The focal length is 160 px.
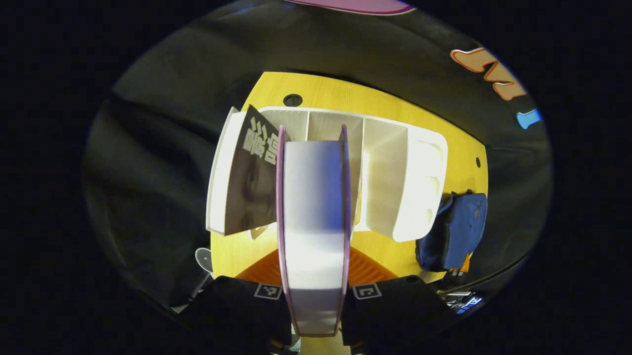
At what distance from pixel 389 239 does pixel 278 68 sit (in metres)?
0.706

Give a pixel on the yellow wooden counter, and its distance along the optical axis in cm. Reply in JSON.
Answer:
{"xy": [340, 95], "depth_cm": 41.6}

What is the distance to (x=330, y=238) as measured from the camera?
0.075 metres

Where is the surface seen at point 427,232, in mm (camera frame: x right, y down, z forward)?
(235, 127, 257)

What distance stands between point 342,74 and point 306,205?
488 millimetres

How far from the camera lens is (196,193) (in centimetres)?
57.7

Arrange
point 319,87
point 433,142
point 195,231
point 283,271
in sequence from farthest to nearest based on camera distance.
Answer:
1. point 195,231
2. point 319,87
3. point 433,142
4. point 283,271

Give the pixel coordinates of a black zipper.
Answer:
(454, 230)

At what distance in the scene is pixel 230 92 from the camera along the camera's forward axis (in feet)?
1.358

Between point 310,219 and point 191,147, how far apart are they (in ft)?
2.177

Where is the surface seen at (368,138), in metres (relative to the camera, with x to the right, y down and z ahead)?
(0.109, -0.100, 0.307)

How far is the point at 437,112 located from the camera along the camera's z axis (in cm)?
40.5

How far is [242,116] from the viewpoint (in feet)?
0.521

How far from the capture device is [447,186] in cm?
43.8

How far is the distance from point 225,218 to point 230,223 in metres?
0.012

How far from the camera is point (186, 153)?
46.1 centimetres

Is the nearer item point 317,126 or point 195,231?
point 317,126

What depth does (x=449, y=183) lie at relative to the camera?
438 mm

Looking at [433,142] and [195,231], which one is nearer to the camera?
[433,142]
